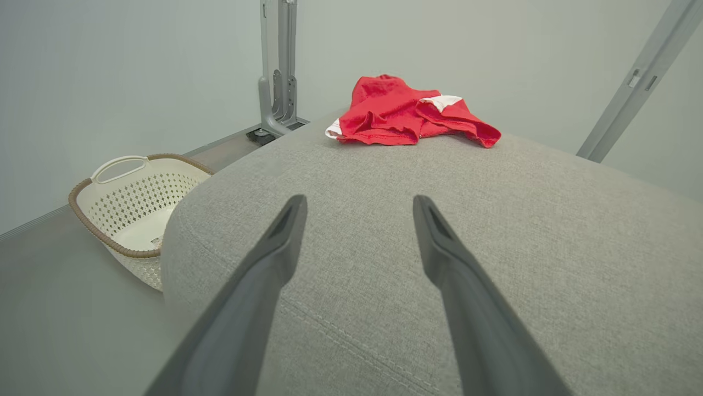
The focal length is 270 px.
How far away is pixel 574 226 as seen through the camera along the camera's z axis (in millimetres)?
275

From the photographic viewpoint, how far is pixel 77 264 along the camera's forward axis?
1.622 ft

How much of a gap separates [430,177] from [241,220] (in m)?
0.21

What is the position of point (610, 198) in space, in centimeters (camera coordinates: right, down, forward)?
(33.0, 1.1, 32.8)

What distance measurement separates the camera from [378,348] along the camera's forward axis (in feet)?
0.61

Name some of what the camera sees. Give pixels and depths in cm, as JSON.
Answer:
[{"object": "basket", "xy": [132, 198], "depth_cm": 63.0}]

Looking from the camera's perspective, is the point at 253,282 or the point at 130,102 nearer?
the point at 253,282

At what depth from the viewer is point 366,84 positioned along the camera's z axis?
44.2cm

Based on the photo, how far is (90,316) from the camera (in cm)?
42.4

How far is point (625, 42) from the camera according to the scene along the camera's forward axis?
0.57 meters

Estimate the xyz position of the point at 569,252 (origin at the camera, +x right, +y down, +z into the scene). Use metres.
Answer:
(0.207, 0.060, 0.247)

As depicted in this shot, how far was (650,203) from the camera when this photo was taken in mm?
334

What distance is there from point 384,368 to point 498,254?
14.1 cm

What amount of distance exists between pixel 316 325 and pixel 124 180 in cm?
65.3

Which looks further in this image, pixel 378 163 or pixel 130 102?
pixel 130 102

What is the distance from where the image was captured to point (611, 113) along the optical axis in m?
0.65

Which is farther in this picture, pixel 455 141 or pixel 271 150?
pixel 455 141

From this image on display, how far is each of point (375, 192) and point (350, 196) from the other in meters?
0.03
